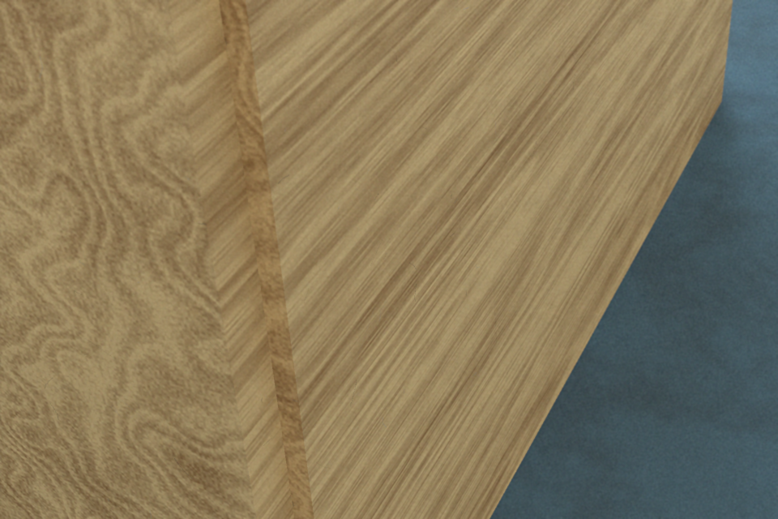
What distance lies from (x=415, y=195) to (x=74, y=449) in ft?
0.206

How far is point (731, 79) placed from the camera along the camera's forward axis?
1.363 ft

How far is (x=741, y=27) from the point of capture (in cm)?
44.5

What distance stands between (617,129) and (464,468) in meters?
0.094

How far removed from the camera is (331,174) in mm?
165

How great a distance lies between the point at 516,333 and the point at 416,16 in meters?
0.095

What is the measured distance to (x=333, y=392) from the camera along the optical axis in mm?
181

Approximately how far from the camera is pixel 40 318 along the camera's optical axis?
172 millimetres

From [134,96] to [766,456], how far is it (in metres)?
0.188

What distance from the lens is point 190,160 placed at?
142mm

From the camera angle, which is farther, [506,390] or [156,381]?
[506,390]

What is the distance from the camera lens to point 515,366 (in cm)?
26.1

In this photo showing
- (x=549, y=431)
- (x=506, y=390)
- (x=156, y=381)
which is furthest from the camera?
(x=549, y=431)

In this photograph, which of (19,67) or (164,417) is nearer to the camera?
(19,67)

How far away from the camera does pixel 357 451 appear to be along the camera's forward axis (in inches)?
7.63

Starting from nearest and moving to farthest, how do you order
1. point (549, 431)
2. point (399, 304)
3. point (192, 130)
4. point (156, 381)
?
point (192, 130)
point (156, 381)
point (399, 304)
point (549, 431)

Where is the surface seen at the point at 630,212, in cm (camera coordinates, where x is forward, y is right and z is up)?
(32.4, 6.2, 1.2)

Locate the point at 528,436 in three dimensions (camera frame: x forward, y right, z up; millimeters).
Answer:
(282, 31, -39)

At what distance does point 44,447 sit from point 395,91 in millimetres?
75

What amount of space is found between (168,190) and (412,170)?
0.052 meters

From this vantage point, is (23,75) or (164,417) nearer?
(23,75)

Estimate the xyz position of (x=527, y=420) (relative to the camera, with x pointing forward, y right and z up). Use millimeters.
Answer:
(279, 30, -35)

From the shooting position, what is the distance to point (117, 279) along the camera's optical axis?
159 mm
